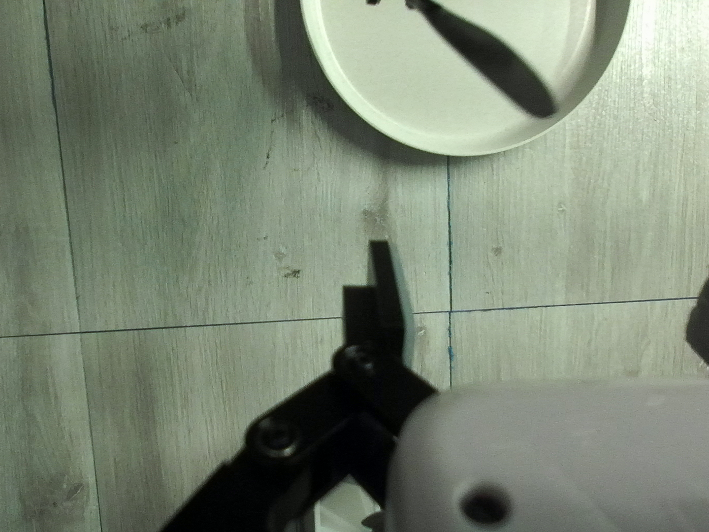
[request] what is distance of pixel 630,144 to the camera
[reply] 17.7 inches
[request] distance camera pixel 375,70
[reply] 16.4 inches
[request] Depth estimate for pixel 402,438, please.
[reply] 3.1 inches
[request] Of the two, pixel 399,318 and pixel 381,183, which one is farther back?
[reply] pixel 381,183
